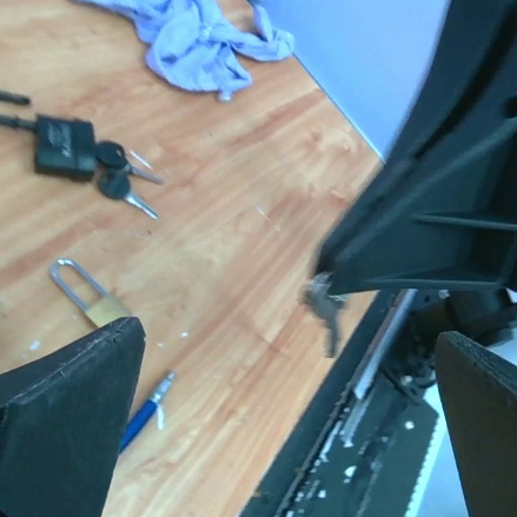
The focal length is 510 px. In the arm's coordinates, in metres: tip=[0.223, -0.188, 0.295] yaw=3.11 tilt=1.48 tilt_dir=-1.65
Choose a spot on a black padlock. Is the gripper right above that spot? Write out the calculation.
Black padlock: pixel (63, 136)
Spot straight below the gripper: (62, 487)
Gap right in the image ≈ -0.081 m
Gap up in the image ≈ 0.273 m
Image right, in the arm's axes = (cos(yaw), sin(yaw)) = (cos(3.11), sin(3.11)) = (-1.000, 0.032)
Image up, in the arm's axes = (-sin(yaw), cos(yaw)) = (-0.032, -1.000)
Move = gap right × image right + gap up × image up = -0.081 × (-1.000, 0.032) + 0.273 × (-0.032, -1.000) = (0.072, -0.276) m
Goal = tip + move = (0.223, -0.188) + (0.072, -0.276) = (0.295, -0.464) m
Distance to move = √(0.072² + (-0.276)²) = 0.285 m
Lined up (within 0.02 m)? 0.285 ≥ 0.02, so no
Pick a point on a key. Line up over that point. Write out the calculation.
Key: pixel (116, 183)
Spot straight below the gripper: (62, 487)
Gap right in the image ≈ -0.025 m (measured parallel to the ground, though from here the point appears right of the landing spot)
Gap up in the image ≈ 0.259 m
Image right, in the arm's axes = (cos(yaw), sin(yaw)) = (cos(3.11), sin(3.11)) = (-1.000, 0.032)
Image up, in the arm's axes = (-sin(yaw), cos(yaw)) = (-0.032, -1.000)
Move = gap right × image right + gap up × image up = -0.025 × (-1.000, 0.032) + 0.259 × (-0.032, -1.000) = (0.017, -0.260) m
Goal = tip + move = (0.223, -0.188) + (0.017, -0.260) = (0.240, -0.448) m
Distance to move = √(0.017² + (-0.260)²) = 0.261 m
Lined up already (within 0.02 m)? 0.261 ≥ 0.02, so no
